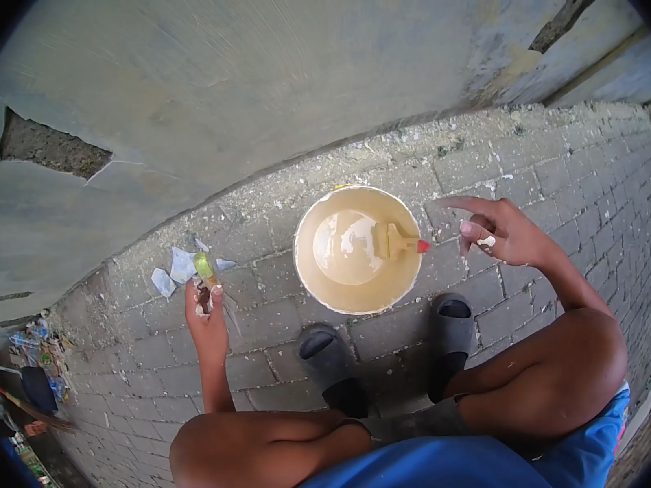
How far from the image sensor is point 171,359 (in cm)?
56.9

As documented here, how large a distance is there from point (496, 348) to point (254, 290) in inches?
25.61

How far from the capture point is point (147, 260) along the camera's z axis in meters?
0.57

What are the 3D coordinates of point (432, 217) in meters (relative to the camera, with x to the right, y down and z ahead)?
(0.250, -0.061, 0.545)

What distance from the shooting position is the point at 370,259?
1.769 feet

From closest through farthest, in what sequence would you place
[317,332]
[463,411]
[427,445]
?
1. [427,445]
2. [463,411]
3. [317,332]

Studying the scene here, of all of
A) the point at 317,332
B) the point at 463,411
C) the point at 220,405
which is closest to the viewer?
the point at 463,411

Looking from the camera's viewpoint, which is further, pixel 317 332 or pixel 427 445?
pixel 317 332

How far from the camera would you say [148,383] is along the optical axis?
0.56m

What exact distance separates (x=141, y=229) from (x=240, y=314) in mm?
333

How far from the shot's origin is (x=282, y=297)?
0.57 metres

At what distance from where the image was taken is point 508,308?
0.52 m

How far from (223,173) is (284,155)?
0.425 feet

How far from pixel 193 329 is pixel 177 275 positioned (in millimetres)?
305

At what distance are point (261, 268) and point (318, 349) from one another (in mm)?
228

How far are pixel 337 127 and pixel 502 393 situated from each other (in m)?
0.51

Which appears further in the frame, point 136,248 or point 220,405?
point 136,248

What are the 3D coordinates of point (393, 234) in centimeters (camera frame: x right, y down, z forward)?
(11.8, -1.6, 42.5)

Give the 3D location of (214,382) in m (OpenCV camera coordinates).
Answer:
(-0.172, 0.212, 0.315)

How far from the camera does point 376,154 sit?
0.55 metres

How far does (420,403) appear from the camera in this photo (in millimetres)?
517

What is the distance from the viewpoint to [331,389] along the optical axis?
494mm
